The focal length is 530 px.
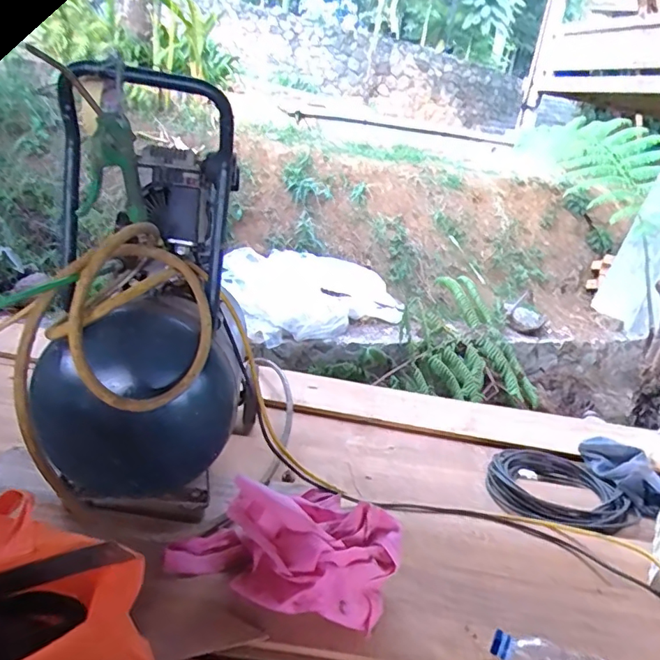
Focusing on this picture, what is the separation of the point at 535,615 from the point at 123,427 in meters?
0.683

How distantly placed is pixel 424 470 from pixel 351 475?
187mm

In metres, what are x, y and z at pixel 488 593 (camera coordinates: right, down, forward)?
(0.248, 0.412, 0.825)

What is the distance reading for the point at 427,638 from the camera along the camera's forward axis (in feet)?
2.384

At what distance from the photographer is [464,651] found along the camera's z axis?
0.714 metres

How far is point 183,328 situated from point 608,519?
95.8 cm

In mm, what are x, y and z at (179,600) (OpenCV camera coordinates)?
(-208, 374, 730)

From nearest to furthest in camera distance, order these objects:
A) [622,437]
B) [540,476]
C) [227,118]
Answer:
[227,118], [540,476], [622,437]

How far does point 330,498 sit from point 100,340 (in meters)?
0.508

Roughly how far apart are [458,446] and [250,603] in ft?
2.487

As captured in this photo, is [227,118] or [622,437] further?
[622,437]

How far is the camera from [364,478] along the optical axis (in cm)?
115.9

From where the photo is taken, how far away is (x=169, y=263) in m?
0.771

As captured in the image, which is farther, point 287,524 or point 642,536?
point 642,536

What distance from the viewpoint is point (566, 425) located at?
4.925 feet

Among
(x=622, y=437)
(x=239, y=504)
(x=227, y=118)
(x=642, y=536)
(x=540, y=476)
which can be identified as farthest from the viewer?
(x=622, y=437)

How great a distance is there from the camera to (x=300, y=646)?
2.274 ft

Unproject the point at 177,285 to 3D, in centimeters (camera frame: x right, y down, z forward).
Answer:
(-28.4, -8.2, 98.2)

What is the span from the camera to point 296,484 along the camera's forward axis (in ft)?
3.434

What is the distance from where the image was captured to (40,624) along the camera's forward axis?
1.767 feet

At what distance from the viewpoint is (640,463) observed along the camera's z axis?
119.4 cm

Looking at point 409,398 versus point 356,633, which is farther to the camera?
point 409,398

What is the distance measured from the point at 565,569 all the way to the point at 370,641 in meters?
0.403
